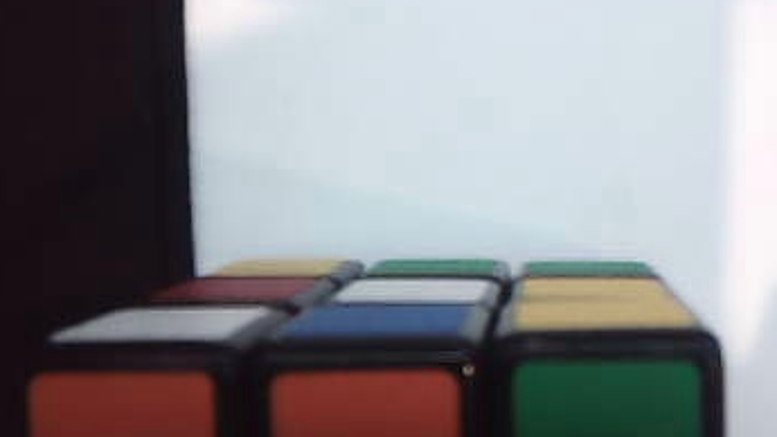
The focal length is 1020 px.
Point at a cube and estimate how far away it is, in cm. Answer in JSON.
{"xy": [365, 379], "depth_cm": 8.1}
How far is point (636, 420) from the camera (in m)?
0.08
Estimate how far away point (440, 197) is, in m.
0.14
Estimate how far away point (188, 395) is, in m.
0.08
